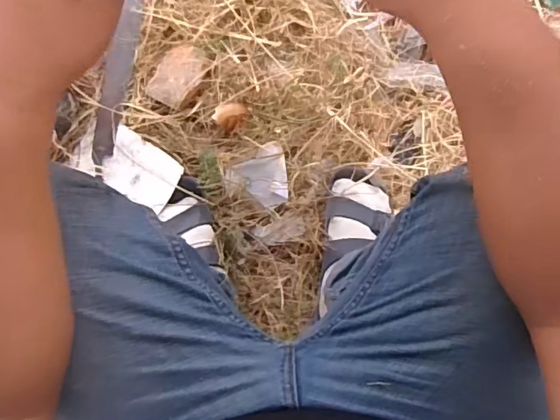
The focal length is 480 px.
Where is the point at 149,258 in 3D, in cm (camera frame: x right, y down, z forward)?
(-10.7, 4.0, 38.9)

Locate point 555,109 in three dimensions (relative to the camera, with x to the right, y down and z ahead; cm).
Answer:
(15.6, -5.7, 27.0)

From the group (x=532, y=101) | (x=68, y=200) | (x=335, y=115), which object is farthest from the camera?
(x=335, y=115)

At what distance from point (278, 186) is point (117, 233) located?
1.240 feet

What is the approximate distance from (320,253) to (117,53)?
450 mm

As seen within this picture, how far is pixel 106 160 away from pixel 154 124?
0.093 m

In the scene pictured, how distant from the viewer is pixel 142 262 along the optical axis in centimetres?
38.3

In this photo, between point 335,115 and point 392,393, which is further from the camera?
point 335,115

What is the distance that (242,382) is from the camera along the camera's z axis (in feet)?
1.288

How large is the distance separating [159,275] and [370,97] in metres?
0.476

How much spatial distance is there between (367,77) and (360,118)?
62 millimetres

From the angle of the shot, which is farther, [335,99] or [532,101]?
[335,99]

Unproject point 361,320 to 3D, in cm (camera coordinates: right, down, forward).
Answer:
(7.1, 9.6, 41.5)

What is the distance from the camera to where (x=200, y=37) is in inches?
28.54

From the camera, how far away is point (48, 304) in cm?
29.4

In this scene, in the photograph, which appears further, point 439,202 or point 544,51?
point 439,202

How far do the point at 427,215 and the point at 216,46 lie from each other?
467 millimetres

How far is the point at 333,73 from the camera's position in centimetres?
74.1

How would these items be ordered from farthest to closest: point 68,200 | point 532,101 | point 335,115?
point 335,115
point 68,200
point 532,101

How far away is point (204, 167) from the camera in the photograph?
28.11 inches

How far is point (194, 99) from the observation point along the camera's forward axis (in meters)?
0.743

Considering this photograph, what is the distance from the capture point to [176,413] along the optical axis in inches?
14.94

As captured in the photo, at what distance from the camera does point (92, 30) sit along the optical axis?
0.317m
